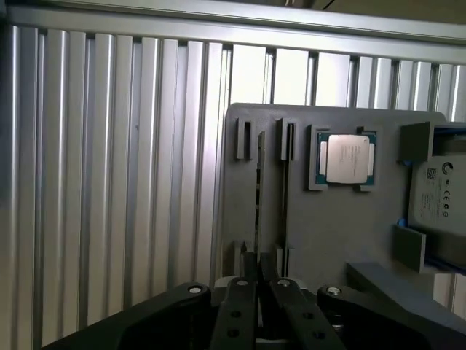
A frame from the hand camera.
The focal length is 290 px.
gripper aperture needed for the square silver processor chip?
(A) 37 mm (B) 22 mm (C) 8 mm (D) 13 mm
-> (A) 37 mm
